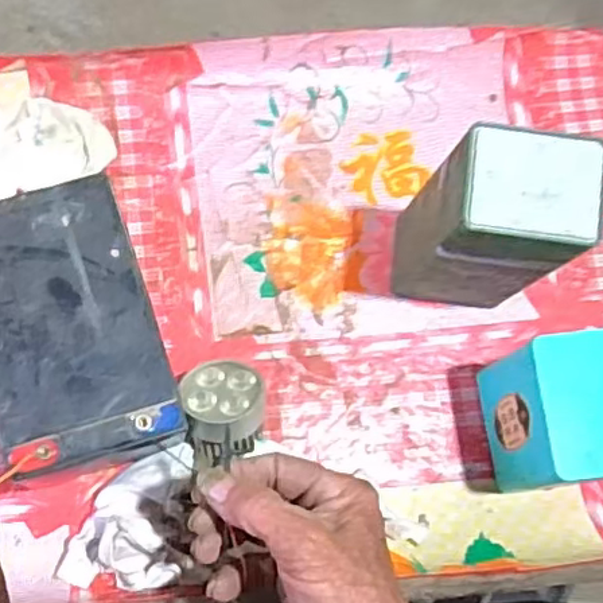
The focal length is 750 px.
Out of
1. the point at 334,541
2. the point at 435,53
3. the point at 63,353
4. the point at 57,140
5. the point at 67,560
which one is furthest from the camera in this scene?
the point at 435,53

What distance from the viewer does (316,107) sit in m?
0.559

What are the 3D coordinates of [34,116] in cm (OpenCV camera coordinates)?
(-17.2, -11.6, 48.5)

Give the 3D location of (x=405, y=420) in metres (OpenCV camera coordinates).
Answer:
(0.067, 0.081, 0.504)

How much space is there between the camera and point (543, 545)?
0.476 metres

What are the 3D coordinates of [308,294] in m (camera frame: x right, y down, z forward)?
(0.002, -0.002, 0.518)

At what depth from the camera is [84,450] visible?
0.371 m

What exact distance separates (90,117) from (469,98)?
0.268 metres

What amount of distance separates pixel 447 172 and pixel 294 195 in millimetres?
121

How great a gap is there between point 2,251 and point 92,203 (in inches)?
2.16

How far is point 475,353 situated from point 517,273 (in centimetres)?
7.9

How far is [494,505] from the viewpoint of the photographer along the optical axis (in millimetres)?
493

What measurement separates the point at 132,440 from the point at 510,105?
37.7 cm

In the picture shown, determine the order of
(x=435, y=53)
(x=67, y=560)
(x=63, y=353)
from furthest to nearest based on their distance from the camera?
(x=435, y=53), (x=67, y=560), (x=63, y=353)

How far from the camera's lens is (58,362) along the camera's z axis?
0.380 metres

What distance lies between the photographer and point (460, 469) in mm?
498

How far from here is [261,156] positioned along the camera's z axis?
54.4 centimetres

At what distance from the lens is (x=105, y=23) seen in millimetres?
908

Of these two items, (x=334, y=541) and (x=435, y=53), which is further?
(x=435, y=53)

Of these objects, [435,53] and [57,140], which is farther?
[435,53]

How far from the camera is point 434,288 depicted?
1.630 feet

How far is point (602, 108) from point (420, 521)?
1.066ft

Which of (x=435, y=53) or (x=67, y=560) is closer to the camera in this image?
(x=67, y=560)
